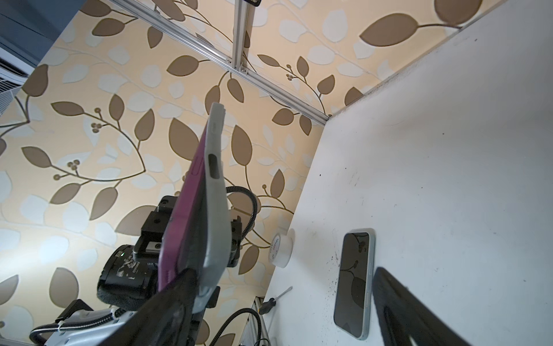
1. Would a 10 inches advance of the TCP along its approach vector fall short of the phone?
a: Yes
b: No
b
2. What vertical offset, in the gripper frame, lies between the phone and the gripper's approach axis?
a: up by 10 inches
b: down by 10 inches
b
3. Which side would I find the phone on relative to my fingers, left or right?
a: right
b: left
a
